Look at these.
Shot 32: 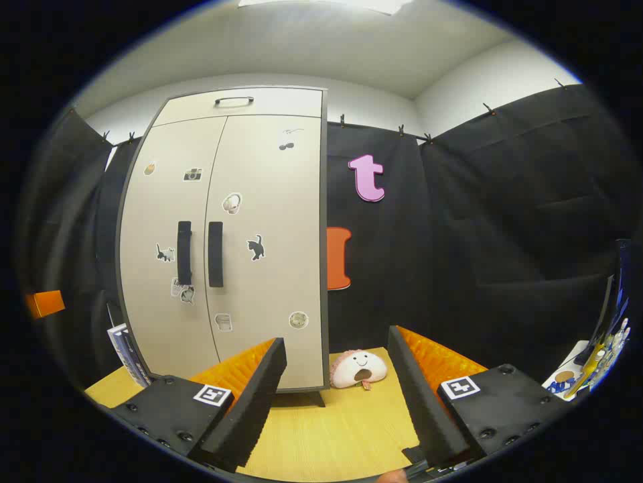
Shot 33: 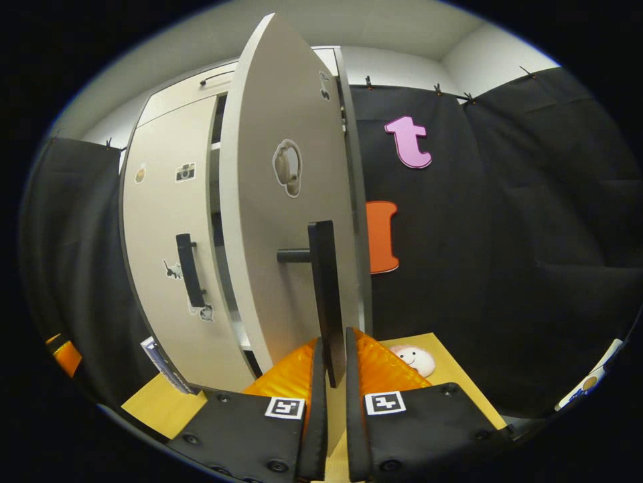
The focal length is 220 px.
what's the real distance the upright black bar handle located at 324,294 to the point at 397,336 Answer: 29.2 inches
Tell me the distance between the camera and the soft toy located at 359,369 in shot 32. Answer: 25.6 inches
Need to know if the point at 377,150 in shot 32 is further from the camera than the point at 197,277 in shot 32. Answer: Yes
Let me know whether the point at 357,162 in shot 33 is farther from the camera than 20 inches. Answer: No
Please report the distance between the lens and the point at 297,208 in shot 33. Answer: 6.2 inches
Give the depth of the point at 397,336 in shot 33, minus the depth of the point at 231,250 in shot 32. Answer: 9.9 inches
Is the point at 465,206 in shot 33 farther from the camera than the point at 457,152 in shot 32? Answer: No
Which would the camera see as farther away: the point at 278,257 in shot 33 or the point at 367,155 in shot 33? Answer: The point at 367,155 in shot 33
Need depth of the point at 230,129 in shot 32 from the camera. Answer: 17.8 inches
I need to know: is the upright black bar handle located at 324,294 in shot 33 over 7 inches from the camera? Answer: No
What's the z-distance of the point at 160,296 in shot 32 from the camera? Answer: 15.5 inches
